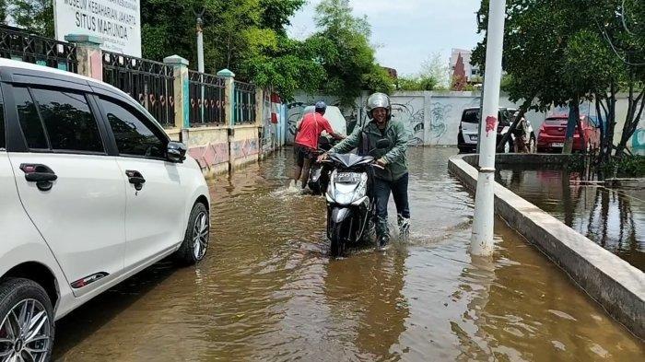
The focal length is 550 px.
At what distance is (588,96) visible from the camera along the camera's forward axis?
13.0 m

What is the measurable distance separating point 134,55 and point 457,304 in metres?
7.90

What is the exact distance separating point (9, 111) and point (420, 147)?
23.3m

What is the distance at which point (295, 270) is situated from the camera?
5309 mm

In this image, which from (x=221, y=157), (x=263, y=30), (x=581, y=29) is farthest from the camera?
(x=263, y=30)

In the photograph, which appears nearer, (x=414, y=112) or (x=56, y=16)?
(x=56, y=16)

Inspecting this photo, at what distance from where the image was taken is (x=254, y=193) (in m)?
9.93

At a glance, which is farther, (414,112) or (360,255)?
(414,112)

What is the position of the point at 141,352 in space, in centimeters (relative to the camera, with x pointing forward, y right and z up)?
(351, -115, -109)

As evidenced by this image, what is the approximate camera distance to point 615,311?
4148mm

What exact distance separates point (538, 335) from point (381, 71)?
22.9 m

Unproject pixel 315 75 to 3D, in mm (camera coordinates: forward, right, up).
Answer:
(18953, -237, 3606)

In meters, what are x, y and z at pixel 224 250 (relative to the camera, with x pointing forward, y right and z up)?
(6.04, -1.07, -0.76)

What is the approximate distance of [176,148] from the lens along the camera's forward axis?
4.75 meters

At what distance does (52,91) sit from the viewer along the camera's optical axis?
343 cm

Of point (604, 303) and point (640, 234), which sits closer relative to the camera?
point (604, 303)

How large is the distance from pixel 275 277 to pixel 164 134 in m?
1.63

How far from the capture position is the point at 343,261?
5.64 m

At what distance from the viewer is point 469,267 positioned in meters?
5.43

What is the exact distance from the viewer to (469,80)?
1679 inches

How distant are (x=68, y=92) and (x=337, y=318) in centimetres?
245

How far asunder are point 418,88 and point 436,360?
28035mm

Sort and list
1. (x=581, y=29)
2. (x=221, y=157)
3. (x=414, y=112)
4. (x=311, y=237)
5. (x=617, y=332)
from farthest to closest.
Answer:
(x=414, y=112), (x=221, y=157), (x=581, y=29), (x=311, y=237), (x=617, y=332)
